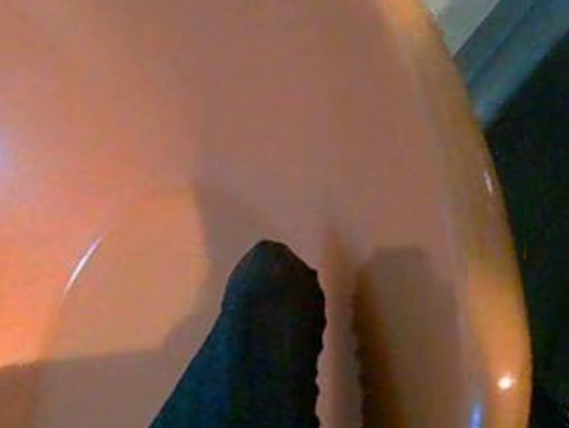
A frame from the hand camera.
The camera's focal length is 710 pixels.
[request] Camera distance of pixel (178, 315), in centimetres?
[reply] Estimated at 15.3 cm.
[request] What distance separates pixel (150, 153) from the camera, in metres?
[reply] It's 0.165 m away.
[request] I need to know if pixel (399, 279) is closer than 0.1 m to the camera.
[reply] Yes.
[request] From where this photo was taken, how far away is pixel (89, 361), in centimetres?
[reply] Estimated at 17.1 cm.
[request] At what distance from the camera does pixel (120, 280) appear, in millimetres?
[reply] Its depth is about 171 mm.
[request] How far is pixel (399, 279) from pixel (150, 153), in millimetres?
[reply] It's about 100 mm.
